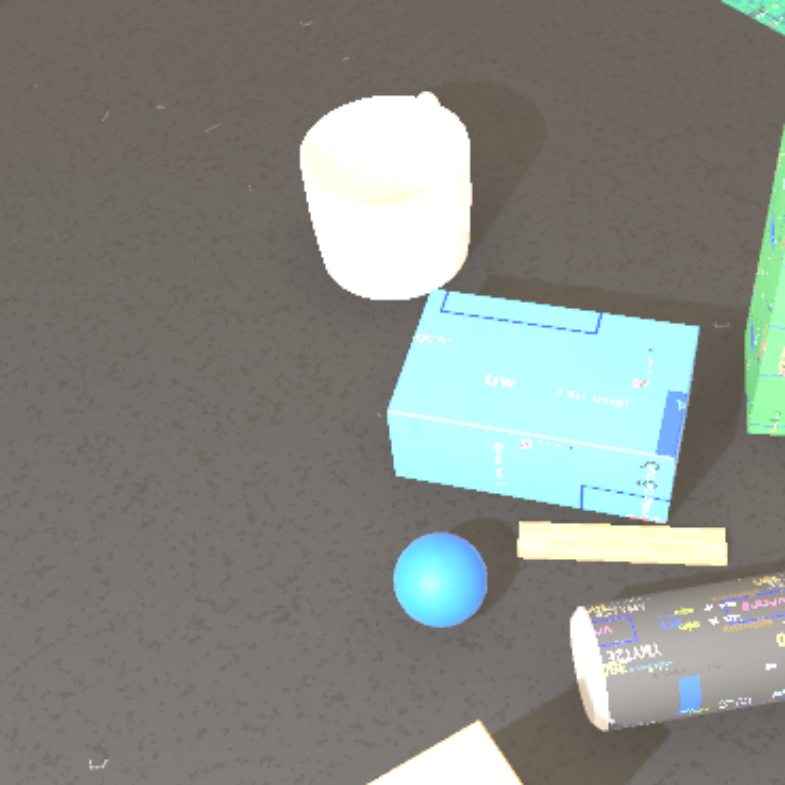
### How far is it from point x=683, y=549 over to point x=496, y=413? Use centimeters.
10.9

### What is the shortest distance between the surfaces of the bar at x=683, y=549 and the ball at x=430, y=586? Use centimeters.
2.5

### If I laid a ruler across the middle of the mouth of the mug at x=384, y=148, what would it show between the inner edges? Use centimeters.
9.0

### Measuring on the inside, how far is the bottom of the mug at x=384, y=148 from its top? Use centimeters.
7.0

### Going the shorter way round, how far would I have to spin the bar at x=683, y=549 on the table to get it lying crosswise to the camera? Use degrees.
6

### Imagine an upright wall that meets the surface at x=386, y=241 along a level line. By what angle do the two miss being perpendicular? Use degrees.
89

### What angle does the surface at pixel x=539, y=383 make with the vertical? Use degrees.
90

